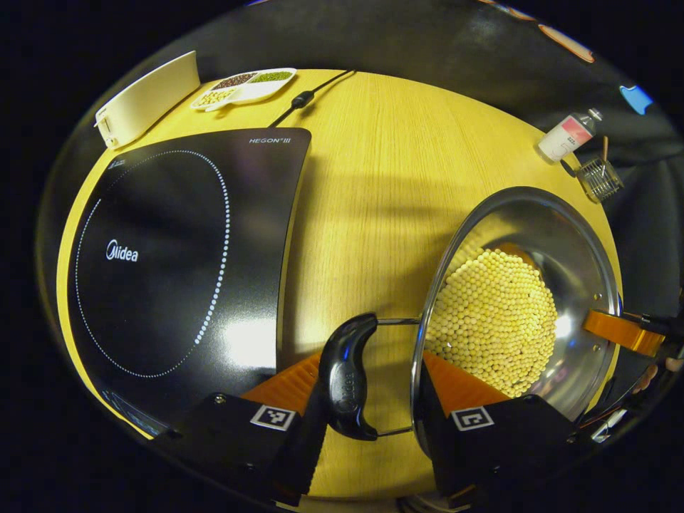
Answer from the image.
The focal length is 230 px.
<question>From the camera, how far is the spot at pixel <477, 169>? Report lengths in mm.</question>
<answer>~214 mm</answer>
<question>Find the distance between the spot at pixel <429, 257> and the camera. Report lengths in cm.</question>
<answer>~17.4 cm</answer>
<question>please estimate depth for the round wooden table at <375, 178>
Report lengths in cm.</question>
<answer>~19.1 cm</answer>
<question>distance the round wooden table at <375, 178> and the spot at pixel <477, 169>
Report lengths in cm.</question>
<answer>~13.3 cm</answer>
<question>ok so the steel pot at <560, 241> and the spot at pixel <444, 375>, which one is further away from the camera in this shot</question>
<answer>the steel pot at <560, 241></answer>
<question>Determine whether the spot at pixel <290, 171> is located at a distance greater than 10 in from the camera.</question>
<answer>no</answer>
